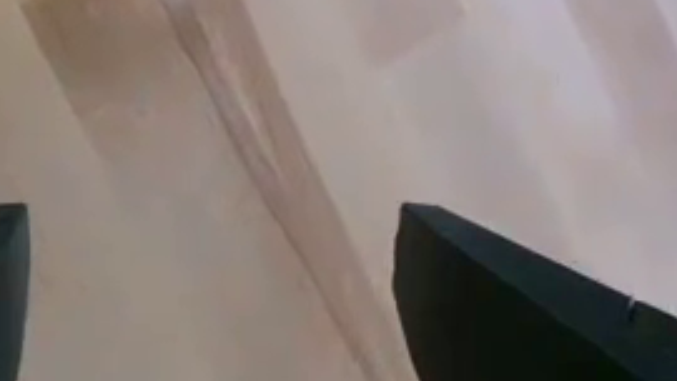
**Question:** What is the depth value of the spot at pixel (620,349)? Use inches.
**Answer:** Measured from the camera, the spot at pixel (620,349) is 3.0 in away.

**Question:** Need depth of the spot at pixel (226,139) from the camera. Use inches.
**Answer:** The z-distance from the camera to the spot at pixel (226,139) is 8.6 in.

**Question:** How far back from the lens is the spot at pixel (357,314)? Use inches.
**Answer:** The depth at the spot at pixel (357,314) is 9.4 in.

